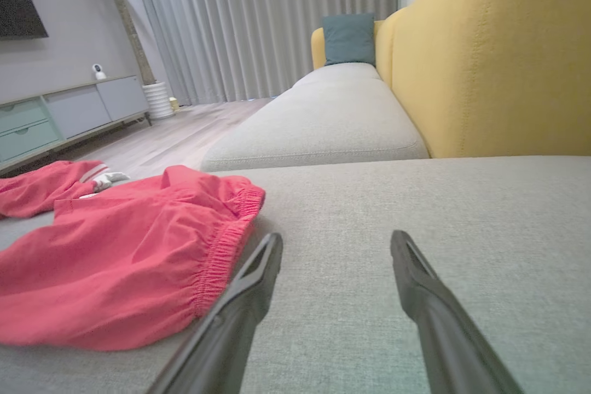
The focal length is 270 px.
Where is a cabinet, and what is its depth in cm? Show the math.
Location: (47, 115)
Opposite edges: (45, 93), (66, 146)
Size in pixels = sqrt((66 - 45)^2 + (146 - 93)^2) = 57 px
True size ≈ 38.0 cm
Distance from the camera = focal length * true size / size in pixels = 270 * 38.0 / 57 = 180.0 cm
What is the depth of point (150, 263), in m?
0.18
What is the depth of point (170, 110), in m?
3.10
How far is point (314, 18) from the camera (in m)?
3.12
